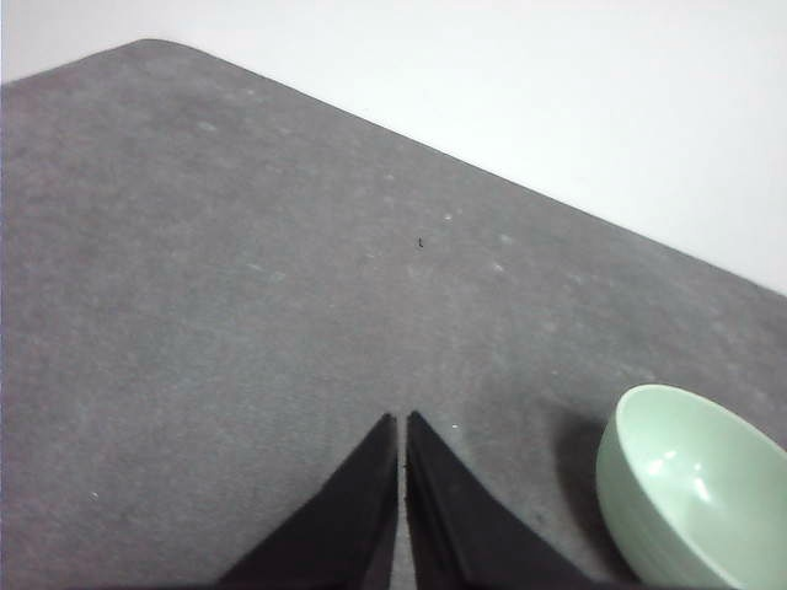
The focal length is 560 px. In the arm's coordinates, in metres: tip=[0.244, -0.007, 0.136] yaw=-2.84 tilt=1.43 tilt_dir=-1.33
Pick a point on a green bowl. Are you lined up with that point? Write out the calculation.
Green bowl: pixel (692, 479)
Going straight down, the gripper lands: below the image
Offset right in the image ≈ 0.220 m
Offset up in the image ≈ 0.141 m
Image right, in the arm's axes = (cos(yaw), sin(yaw)) = (cos(-2.84), sin(-2.84)) = (-0.955, -0.297)
Image up, in the arm's axes = (-sin(yaw), cos(yaw)) = (0.297, -0.955)
Move = offset right × image right + offset up × image up = 0.220 × (-0.955, -0.297) + 0.141 × (0.297, -0.955) = (-0.168, -0.200) m
Goal = tip + move = (0.244, -0.007) + (-0.168, -0.200) = (0.076, -0.207) m
Length of the move = √((-0.168)² + (-0.200)²) = 0.261 m
Lined up (within 0.02 m)? 0.261 ≥ 0.02, so no
